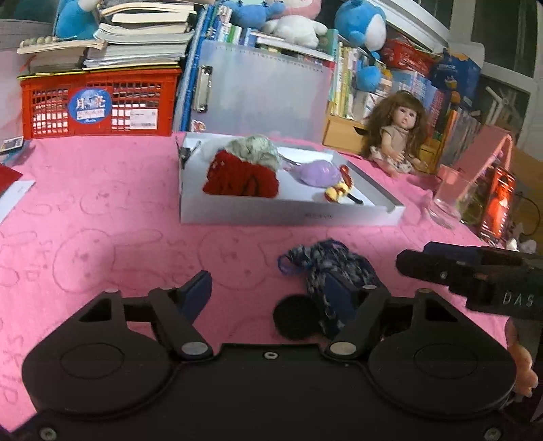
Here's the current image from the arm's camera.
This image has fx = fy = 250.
<question>Give me the range from the camera to the spot at pixel column 261, row 25.</question>
<answer>The distance between the lens and the spot at pixel column 261, row 25 is 49.5 cm.</answer>
<question>How far back from the lens is the spot at pixel column 278, row 25?</question>
<answer>The spot at pixel column 278, row 25 has a depth from the camera of 52.2 cm.</answer>
<question>How much distance lies between the shallow white box at column 288, row 214 and the pink tablecloth at column 102, row 210, point to point?</question>
<answer>The distance from the shallow white box at column 288, row 214 to the pink tablecloth at column 102, row 210 is 20.6 cm.</answer>
